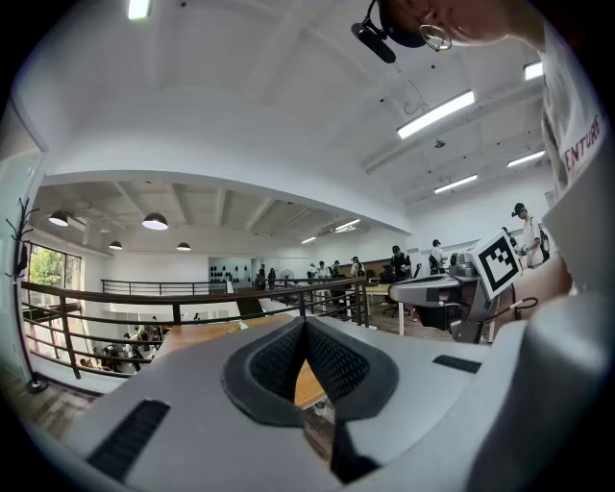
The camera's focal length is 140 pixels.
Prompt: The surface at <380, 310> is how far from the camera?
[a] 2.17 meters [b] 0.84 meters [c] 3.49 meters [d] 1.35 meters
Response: c

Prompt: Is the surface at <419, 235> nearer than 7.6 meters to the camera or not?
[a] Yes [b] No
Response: a

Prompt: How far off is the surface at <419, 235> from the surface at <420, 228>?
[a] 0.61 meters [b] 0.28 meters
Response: b

